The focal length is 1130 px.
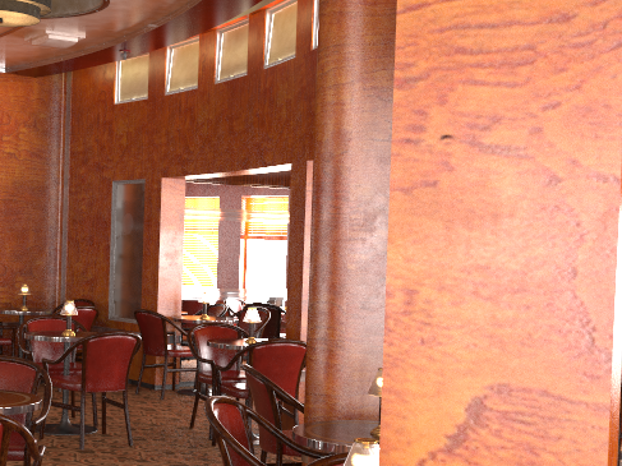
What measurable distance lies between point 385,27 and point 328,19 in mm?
255

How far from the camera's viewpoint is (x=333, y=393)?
4992 millimetres

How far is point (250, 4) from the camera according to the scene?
8.21 m

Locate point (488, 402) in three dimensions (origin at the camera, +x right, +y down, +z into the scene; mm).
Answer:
(210, 202, 1364)

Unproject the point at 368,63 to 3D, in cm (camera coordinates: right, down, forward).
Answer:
(24, -73, 500)

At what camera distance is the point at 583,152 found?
134 centimetres

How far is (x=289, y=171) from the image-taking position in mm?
11934

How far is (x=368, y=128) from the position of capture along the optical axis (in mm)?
4997

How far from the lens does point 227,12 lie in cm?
848

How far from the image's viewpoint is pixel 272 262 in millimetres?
11825

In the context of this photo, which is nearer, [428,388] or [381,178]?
[428,388]

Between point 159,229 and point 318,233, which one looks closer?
point 318,233

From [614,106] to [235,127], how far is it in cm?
838

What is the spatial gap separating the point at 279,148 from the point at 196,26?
1.22m

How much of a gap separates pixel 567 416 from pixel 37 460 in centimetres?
328

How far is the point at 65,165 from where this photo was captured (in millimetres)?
12258

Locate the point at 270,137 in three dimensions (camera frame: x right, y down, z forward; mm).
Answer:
(-326, -752, 8971)

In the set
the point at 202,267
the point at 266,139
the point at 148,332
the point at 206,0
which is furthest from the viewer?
the point at 202,267

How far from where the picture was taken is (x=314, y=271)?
5091 mm

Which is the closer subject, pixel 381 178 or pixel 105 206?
pixel 381 178

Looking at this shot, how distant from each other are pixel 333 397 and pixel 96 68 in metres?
7.72

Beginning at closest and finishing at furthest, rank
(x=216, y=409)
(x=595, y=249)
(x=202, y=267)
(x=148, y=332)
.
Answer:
(x=595, y=249)
(x=216, y=409)
(x=148, y=332)
(x=202, y=267)

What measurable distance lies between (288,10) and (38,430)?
3.73 metres
